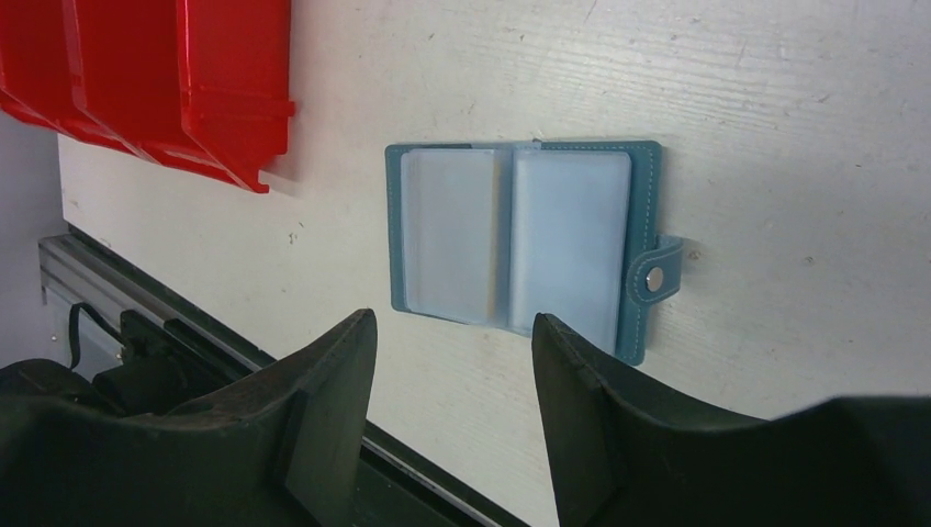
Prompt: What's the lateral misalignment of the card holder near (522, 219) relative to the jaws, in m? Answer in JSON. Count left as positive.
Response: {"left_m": -0.03}

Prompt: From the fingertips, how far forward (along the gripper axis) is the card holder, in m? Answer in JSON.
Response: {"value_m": 0.10}

